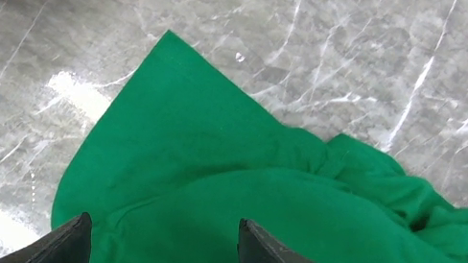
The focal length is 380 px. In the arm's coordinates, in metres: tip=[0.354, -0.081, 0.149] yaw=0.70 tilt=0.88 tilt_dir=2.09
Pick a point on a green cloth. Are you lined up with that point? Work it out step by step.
Green cloth: pixel (185, 158)
Where the gripper would land, going straight down: (135, 200)
Offset right in the picture ≈ 0.038 m
Offset up in the picture ≈ 0.031 m
Picture right, in the arm's axes = (cos(yaw), sin(yaw)) = (cos(0.70), sin(0.70)) = (0.765, 0.644)
Picture up, in the arm's axes = (-sin(yaw), cos(yaw)) = (-0.644, 0.765)
Move = offset right × picture right + offset up × picture up = 0.038 × (0.765, 0.644) + 0.031 × (-0.644, 0.765) = (0.009, 0.048) m
Goal = tip + move = (0.354, -0.081) + (0.009, 0.048) = (0.363, -0.033) m
Distance to move = √(0.009² + 0.048²) = 0.049 m
Lined up (within 0.02 m)? 0.049 ≥ 0.02, so no
